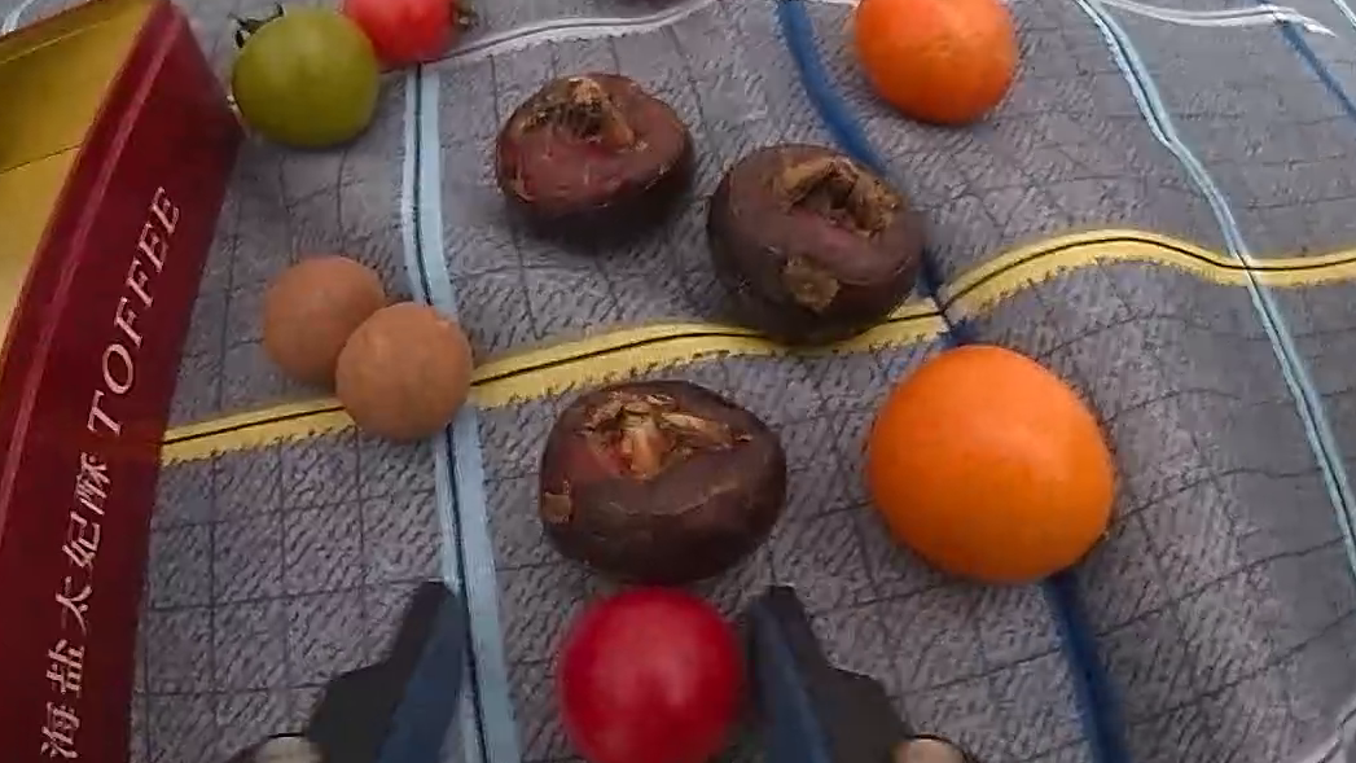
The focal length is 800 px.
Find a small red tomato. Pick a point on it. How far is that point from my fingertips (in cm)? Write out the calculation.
Where the fingertips would meet: pixel (601, 602), depth ≈ 13.1 cm
Small red tomato: pixel (646, 667), depth ≈ 10.1 cm
Forward = object depth - fingertip depth = 10.1 - 13.1 = -3.0 cm
Right of the fingertips ≈ 0.6 cm
Down from the fingertips ≈ 0.1 cm
Straight-line distance = √(forward² + right² + down²) = √((-3.0)² + 0.6² + 0.1²) = 3.1 cm
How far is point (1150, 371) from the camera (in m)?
0.120
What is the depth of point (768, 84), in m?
0.181
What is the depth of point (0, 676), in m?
0.091
